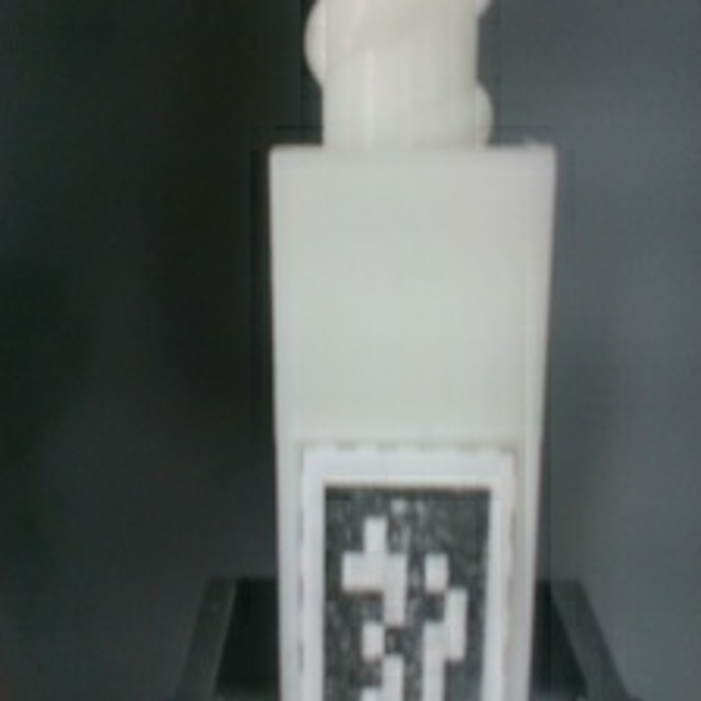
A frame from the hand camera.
**What depth would a depth sensor at the camera report for the point at column 170, row 98?**
Looks like 0.091 m.

**For this image, determine the depth of the point at column 158, row 270.**
0.095 m from the camera.

**Report the depth value at the point at column 608, row 195.**
0.098 m, roughly.

**distance camera the point at column 599, row 67**
I'd say 0.095 m.

**What's the camera's distance to the point at column 630, row 76?**
Roughly 0.095 m.

**What depth would a depth sensor at the camera report for the point at column 245, row 542?**
0.103 m from the camera.

**Is the point at column 655, row 98 out past 0.046 m from the camera? Write 1 for yes and 0 for no.**
1

**Compute the norm of the vector from the point at column 630, row 76 to the point at column 599, row 67.**
About 0.006 m, straight-line.

